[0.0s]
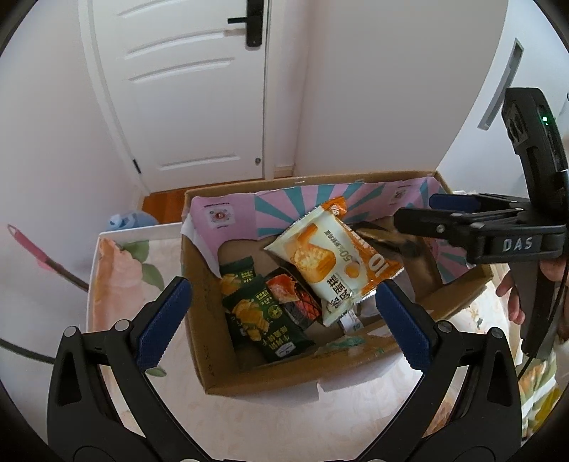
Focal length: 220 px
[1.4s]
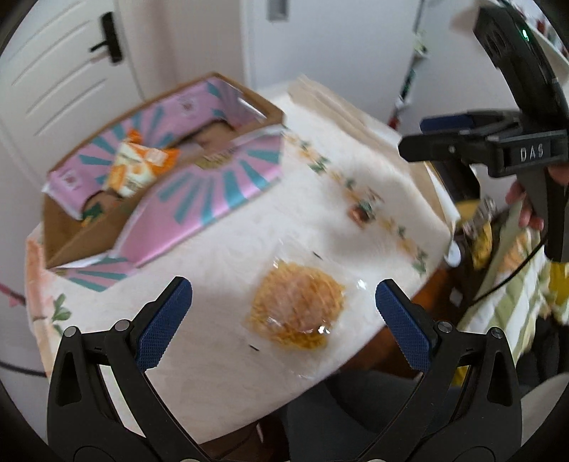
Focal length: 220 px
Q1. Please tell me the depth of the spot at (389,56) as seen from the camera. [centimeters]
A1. Around 55.9 cm.

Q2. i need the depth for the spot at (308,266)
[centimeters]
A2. Maybe 23.2 cm.

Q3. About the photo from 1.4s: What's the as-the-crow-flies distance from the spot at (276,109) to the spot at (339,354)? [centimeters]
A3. Close to 26.5 cm.

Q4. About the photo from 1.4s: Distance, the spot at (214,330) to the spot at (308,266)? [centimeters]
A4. roughly 12.1 cm

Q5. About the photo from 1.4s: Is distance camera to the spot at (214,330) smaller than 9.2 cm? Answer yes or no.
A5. No.

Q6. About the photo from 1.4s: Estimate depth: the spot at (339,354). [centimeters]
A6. Its depth is about 18.2 cm.

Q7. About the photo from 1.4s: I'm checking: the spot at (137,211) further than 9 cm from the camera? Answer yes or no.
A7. Yes.

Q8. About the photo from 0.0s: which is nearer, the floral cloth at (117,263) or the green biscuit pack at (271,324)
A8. The green biscuit pack is nearer.

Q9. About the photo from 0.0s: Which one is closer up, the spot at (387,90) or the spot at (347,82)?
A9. The spot at (387,90) is closest.

